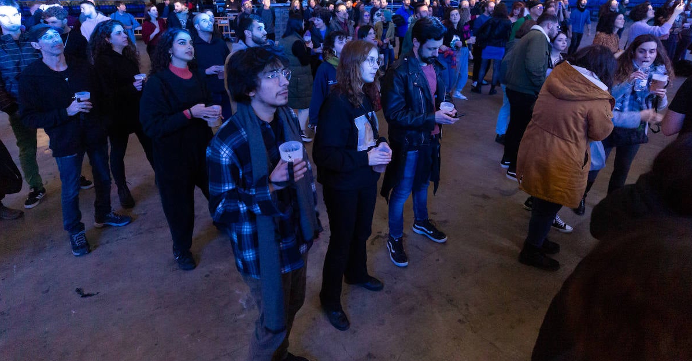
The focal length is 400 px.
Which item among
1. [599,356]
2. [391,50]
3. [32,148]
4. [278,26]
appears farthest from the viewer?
[278,26]

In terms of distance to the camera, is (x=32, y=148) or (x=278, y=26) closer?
(x=32, y=148)

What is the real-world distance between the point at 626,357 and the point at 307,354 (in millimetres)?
2149

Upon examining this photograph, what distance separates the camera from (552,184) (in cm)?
287

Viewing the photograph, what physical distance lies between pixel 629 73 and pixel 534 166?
1.28 metres

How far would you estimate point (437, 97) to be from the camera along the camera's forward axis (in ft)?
10.3

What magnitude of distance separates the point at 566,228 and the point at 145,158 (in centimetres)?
520

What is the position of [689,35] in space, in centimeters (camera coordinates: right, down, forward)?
(805, -339, 951)

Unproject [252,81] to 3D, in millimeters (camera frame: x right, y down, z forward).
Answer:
(-400, -426, 1711)

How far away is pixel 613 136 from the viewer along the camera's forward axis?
11.5 ft

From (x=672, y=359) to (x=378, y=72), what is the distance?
2.26 metres

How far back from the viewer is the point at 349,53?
2366 millimetres

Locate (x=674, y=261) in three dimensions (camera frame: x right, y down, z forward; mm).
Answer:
(509, 125, 631)

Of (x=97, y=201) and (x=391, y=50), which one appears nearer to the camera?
(x=97, y=201)

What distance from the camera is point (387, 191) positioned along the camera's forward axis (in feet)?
10.5

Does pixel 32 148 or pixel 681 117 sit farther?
pixel 32 148

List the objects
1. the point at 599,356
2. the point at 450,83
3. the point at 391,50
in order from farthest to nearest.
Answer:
1. the point at 391,50
2. the point at 450,83
3. the point at 599,356

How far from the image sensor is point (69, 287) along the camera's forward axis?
10.2ft

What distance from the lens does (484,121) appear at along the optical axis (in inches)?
271

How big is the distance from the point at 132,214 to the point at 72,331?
5.24 ft

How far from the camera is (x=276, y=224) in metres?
1.80

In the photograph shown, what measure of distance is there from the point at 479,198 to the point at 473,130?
2.28 metres

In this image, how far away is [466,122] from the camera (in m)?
6.79
